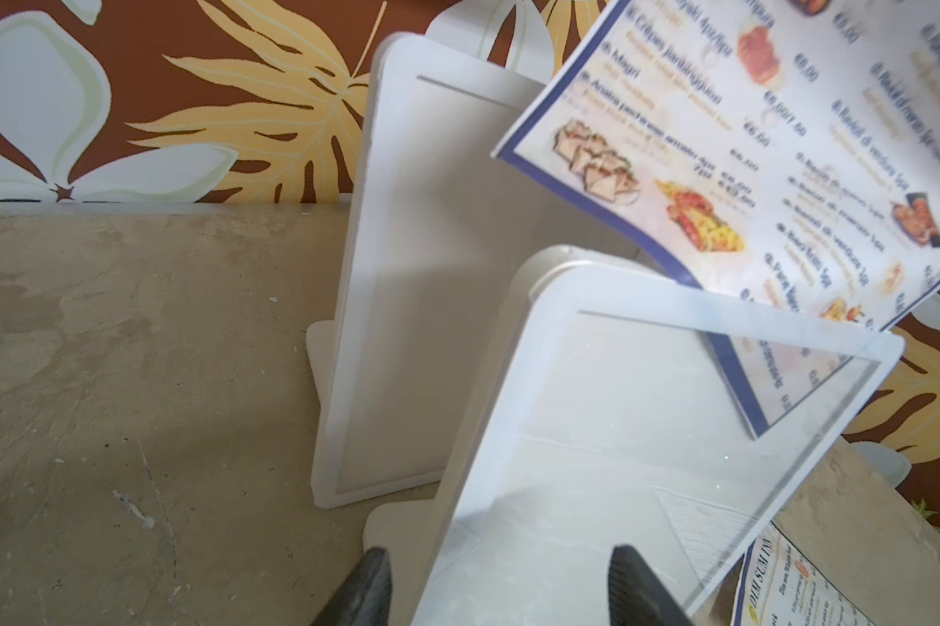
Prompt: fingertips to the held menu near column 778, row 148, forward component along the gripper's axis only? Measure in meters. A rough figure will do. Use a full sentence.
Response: The approach-axis offset between the TCP and the held menu near column 778, row 148 is 0.08 m.

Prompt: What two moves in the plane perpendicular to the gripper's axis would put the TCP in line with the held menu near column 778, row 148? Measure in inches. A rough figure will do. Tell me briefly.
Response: Move 3 in right and 3 in up.

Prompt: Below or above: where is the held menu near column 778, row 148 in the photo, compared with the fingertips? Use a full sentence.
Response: The held menu near column 778, row 148 appears above the fingertips in the photo.

